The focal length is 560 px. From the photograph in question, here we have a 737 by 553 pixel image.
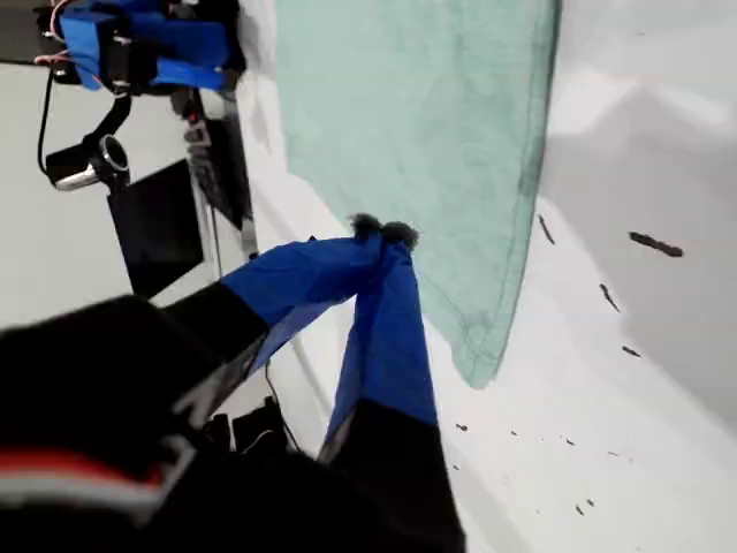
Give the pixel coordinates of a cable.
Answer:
[42,136]

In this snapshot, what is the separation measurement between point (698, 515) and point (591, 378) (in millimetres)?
46

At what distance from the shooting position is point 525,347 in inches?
8.48

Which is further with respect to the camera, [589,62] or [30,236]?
[30,236]

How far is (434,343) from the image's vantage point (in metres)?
0.29

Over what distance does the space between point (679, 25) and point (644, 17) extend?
1.1cm

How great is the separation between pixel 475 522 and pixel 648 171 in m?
0.21

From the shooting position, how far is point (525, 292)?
20.8 cm

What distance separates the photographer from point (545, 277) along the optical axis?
0.640ft

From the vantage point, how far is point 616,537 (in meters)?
0.19

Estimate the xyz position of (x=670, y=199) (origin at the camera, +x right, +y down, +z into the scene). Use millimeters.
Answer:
(77, -19, 143)

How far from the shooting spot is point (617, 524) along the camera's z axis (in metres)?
0.19

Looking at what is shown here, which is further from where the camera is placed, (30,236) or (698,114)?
(30,236)

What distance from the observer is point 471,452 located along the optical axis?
27.7 cm

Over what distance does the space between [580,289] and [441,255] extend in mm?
93

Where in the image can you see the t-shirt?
(415,115)

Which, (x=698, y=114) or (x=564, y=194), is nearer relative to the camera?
(x=698, y=114)

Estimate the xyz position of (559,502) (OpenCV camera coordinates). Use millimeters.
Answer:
(74, 86, 216)

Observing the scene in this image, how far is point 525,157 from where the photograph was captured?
191 mm
